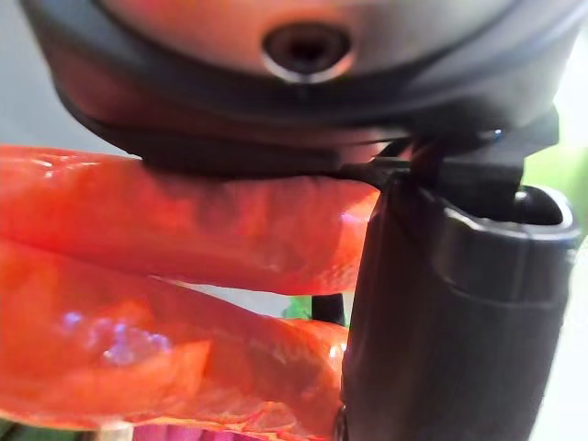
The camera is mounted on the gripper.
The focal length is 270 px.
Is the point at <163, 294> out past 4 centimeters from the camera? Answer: yep
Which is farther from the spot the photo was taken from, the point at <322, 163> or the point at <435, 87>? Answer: the point at <322, 163>
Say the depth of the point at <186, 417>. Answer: approx. 7.2 centimeters
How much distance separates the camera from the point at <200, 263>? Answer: approx. 7.4 centimeters
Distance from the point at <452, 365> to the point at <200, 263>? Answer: approx. 6.3 centimeters
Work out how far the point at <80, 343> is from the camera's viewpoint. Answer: approx. 6.2 centimeters
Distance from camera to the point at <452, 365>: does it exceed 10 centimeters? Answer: nope
